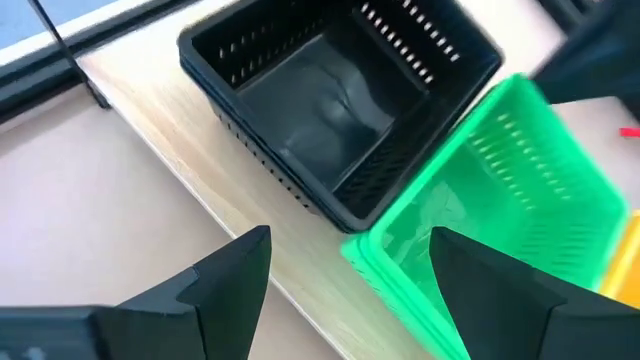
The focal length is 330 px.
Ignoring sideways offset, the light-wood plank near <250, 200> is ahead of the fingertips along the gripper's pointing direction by 8cm.
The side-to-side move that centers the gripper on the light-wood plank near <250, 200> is 5cm to the left.
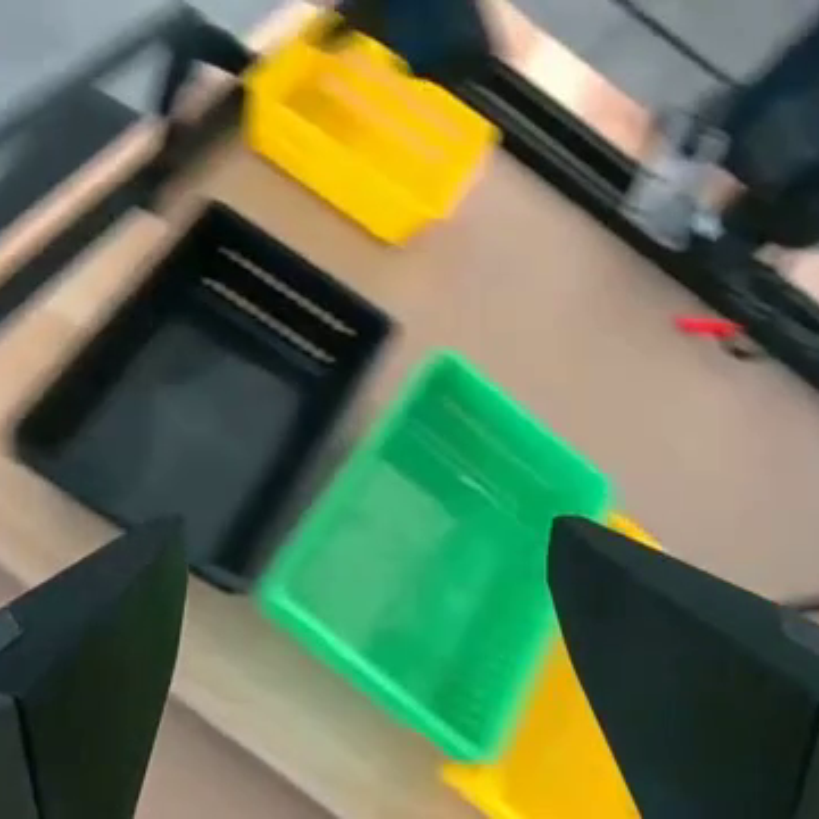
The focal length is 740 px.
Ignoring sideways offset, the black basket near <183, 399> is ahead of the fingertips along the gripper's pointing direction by 26cm.
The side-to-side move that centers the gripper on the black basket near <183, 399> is 7cm to the left.
